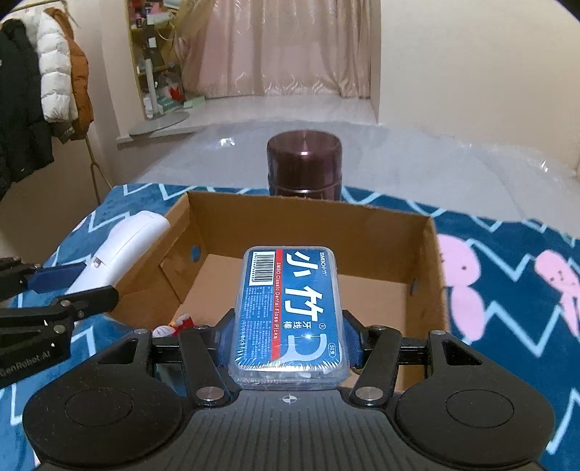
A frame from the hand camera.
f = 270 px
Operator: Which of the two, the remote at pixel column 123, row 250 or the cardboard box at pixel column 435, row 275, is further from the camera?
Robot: the cardboard box
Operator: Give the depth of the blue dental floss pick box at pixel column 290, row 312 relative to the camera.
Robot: about 11.6 cm
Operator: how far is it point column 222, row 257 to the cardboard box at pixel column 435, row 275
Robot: about 32.6 cm
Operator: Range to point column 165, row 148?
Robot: about 129.8 cm
